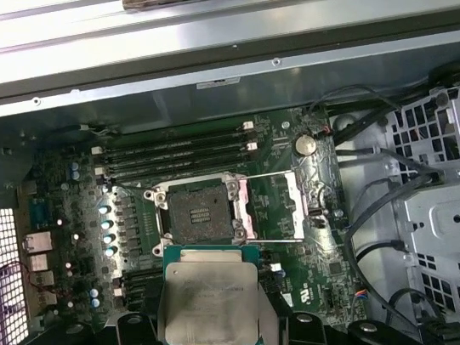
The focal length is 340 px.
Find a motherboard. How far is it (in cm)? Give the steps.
Pixel: (249, 178)
Opposite edges: (23, 246), (346, 215)
Size in pixels = √((346 - 23)² + (246 - 215)²) = 324 px
Real size ≈ 30.5 cm
Distance from the camera = focal length × real size / size in pixels = 340 × 30.5 / 324 = 32.0 cm
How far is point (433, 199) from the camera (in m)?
0.248
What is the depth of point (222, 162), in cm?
33.4
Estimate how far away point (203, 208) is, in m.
0.329
